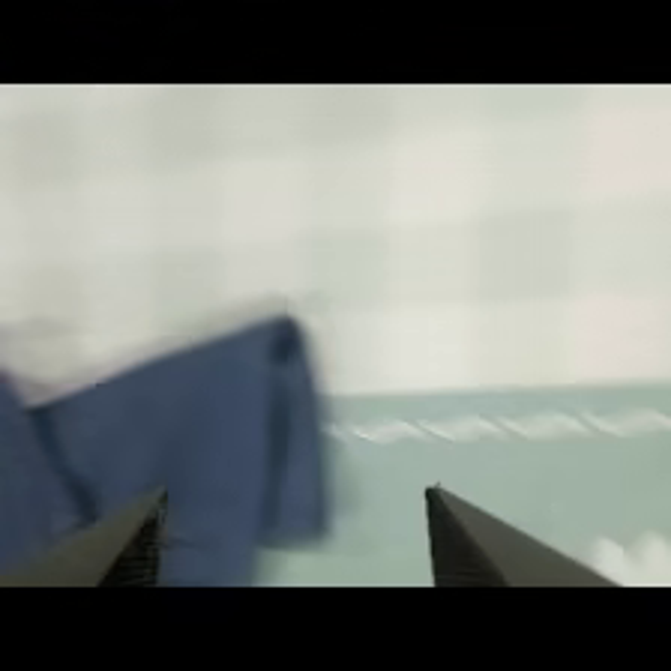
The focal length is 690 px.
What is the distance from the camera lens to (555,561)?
143 mm

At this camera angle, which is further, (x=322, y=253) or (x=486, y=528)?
(x=322, y=253)

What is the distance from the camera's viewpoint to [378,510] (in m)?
0.340

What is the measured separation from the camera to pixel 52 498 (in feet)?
1.295

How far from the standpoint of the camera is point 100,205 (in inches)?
14.27

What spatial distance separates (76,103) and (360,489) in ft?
0.813

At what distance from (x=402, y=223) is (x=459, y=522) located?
7.22 inches

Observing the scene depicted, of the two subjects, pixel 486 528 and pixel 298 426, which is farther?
pixel 298 426

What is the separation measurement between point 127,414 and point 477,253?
0.199m

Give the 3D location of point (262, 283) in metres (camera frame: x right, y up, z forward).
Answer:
(-0.015, 0.045, 0.343)

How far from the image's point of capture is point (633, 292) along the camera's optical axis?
0.294 metres

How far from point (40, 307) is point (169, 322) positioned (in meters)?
0.078

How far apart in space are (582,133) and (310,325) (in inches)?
5.72

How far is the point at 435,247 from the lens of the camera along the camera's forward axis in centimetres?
31.4

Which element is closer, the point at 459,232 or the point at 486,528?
the point at 486,528

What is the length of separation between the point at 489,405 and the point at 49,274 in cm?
24.3

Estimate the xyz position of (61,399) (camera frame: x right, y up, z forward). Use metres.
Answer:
(-0.129, -0.015, 0.384)

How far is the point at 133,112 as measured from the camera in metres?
0.350

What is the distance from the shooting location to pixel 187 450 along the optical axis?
1.199 feet

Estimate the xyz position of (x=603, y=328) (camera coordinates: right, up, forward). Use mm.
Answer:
(135, 20, 298)

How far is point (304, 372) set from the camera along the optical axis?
34.1 centimetres
